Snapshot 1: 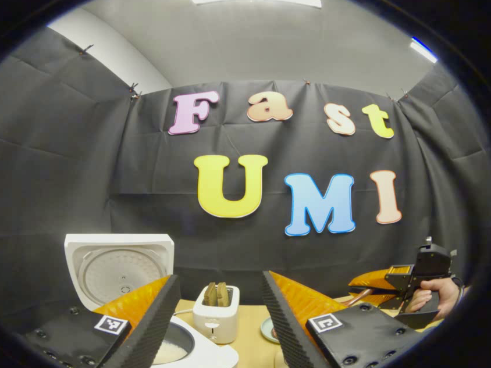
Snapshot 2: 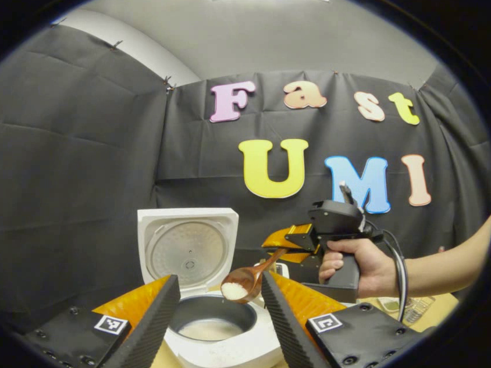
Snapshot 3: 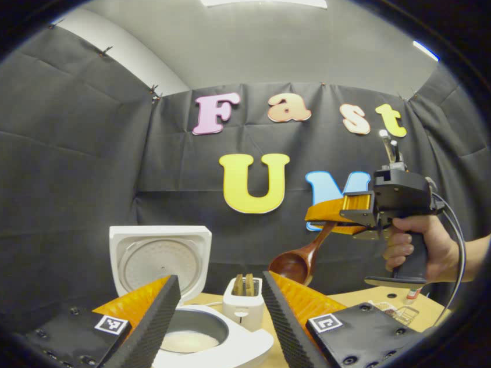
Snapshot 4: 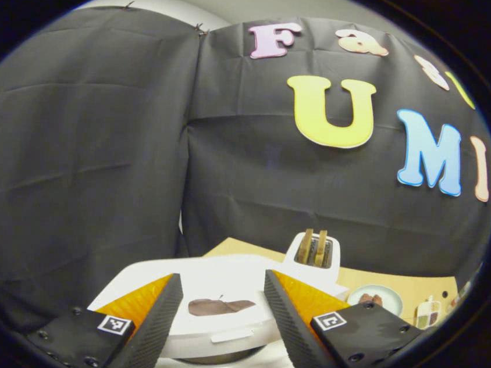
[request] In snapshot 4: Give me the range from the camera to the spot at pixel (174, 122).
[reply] 800 mm
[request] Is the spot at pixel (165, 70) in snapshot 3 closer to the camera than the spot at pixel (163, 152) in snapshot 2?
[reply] no
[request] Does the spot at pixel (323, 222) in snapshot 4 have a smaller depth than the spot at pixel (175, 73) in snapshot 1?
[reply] yes
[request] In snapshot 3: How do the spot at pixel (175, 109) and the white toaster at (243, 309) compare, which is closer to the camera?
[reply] the white toaster at (243, 309)
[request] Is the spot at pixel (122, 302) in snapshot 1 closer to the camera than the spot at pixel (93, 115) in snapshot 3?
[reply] yes
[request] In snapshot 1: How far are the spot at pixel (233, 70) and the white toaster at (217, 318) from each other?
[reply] 2927 mm
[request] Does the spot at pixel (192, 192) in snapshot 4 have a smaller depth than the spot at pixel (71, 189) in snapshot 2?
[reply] no
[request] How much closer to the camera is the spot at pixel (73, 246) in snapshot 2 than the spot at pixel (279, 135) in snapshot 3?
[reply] 525 mm
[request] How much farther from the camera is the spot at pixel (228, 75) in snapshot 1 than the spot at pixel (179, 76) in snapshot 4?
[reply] 1556 mm
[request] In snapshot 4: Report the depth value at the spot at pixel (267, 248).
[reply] 787 mm
